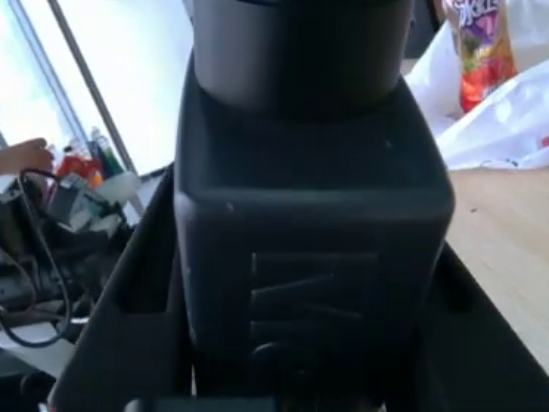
Pixel (118, 347) sits 0.073 meters from the camera.
The camera is separated from pixel (177, 395) by 0.069 meters.
Given pixel (154, 328) and pixel (92, 11), the farther one from the lens is pixel (92, 11).
The distance between the camera and pixel (415, 384) comes out to 0.079 meters.
